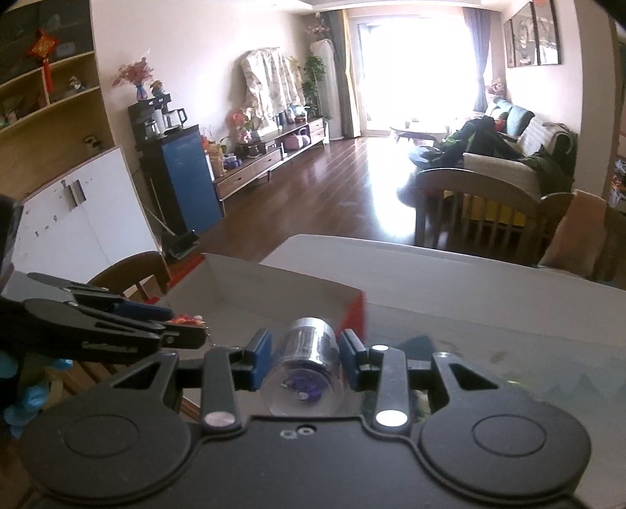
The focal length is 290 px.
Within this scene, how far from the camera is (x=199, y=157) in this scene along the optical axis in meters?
2.140

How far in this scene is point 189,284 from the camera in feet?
1.477

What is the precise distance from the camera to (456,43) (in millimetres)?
2952

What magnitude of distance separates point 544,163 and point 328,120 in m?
3.580

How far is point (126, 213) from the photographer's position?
1680 mm

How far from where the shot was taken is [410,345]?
39.4 cm

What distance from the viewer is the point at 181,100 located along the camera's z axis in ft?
7.125

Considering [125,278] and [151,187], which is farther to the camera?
[151,187]

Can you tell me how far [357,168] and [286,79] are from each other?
1585 mm

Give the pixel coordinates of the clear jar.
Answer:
[307,364]

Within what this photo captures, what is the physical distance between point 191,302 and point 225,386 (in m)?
0.426

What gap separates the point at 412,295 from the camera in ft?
1.557

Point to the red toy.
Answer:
[186, 320]

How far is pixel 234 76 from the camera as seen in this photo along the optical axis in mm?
2654

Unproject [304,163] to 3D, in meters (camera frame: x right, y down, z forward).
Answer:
(-0.041, -1.375, 3.681)

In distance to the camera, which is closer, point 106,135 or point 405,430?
point 405,430

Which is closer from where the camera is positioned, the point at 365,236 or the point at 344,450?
the point at 344,450

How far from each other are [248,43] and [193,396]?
3.683 m

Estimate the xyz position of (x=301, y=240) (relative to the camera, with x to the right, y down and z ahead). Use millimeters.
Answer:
(-13, -63, 666)
